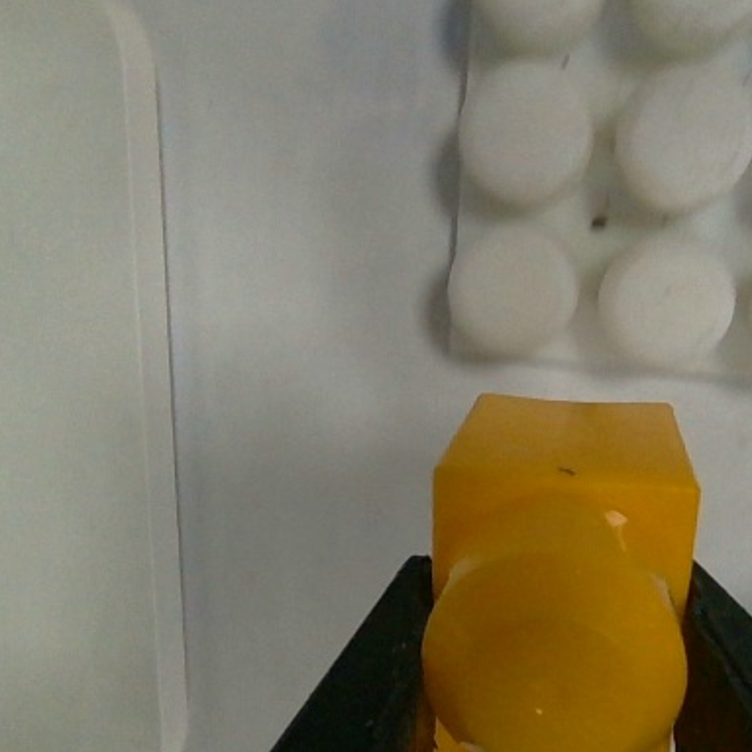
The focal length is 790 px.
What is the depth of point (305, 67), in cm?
18.8
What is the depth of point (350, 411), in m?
0.21
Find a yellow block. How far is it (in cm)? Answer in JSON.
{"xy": [566, 501], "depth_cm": 8.9}
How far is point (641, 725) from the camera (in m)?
0.08
